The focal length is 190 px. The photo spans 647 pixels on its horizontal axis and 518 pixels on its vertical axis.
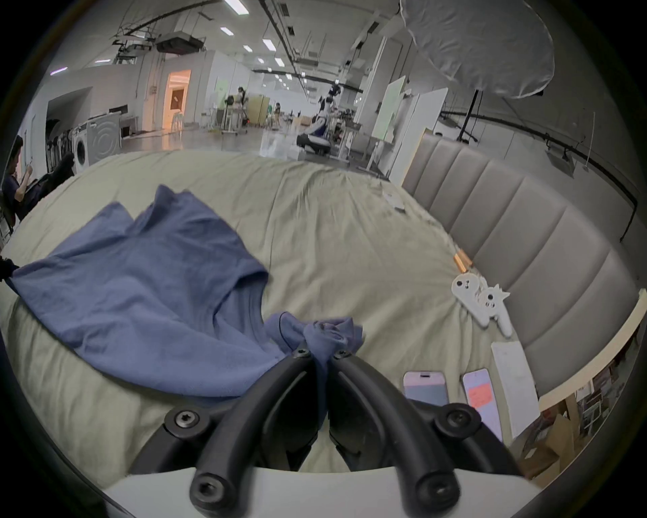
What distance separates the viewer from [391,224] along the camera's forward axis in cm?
52.5

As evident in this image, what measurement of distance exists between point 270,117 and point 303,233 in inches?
282.77

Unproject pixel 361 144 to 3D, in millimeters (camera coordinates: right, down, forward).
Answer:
(1016, -3102, 4498)

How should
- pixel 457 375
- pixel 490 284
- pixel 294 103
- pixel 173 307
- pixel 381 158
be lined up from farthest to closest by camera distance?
pixel 294 103 → pixel 381 158 → pixel 490 284 → pixel 457 375 → pixel 173 307

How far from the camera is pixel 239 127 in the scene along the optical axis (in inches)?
180.83

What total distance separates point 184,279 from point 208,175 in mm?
446

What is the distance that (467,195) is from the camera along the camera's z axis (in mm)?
521

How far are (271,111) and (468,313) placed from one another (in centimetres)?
747.2

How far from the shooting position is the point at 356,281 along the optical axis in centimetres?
31.6

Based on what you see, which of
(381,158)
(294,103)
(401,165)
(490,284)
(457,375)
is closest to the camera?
(457,375)

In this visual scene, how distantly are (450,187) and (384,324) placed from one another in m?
0.645

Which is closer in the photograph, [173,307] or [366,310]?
[173,307]

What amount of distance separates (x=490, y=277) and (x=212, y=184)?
2.773ft

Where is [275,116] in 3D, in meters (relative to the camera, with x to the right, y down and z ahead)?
(-1.664, -4.981, 5.321)

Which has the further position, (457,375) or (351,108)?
(351,108)

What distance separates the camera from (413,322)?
27.4 cm

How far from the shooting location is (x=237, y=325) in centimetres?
20.3

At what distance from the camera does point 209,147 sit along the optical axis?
2.834 m

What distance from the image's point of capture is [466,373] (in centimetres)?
21.2

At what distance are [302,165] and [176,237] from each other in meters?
0.667

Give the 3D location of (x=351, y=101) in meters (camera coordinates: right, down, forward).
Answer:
(0.964, -5.447, 5.090)

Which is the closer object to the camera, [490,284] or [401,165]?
[490,284]

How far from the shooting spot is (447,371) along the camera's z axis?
21.3 cm
